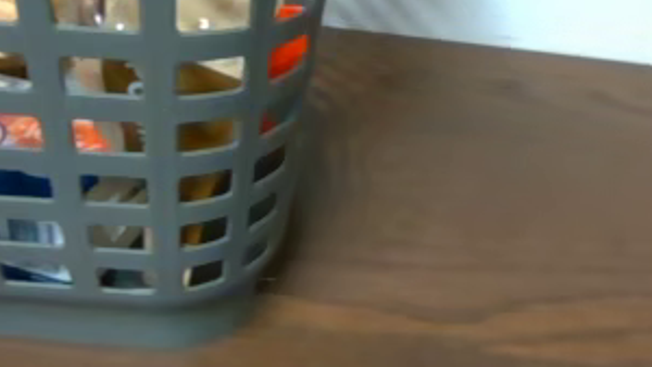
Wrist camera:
Q1. How far does the camera sit from point (237, 74)?
A1. 22.9 cm.

Q2. Checking: how far is point (77, 333) from my camera right now?
A2. 30.7 cm.

Q3. Distance from point (22, 40) to point (420, 237)?
A3. 24.0 cm.

Q4. distance from camera to point (420, 237)?
A4. 38.7 cm.

